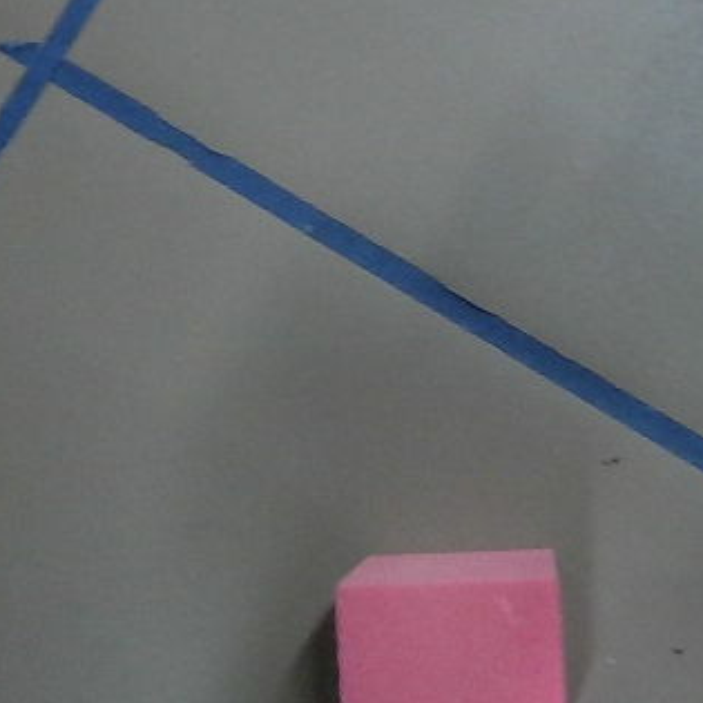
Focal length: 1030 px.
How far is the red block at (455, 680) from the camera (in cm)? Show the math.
Actual size ~ 6.1 cm
Edge pixels: (339, 686), (562, 675)
Size in the image = sqrt((562 - 339)**2 + (686 - 675)**2) = 223 px
Distance = focal length * actual size / size in the image = 1030 * 6.1 / 223 = 28.2 cm
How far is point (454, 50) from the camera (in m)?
0.360
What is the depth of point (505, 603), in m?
0.284
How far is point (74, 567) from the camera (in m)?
0.349
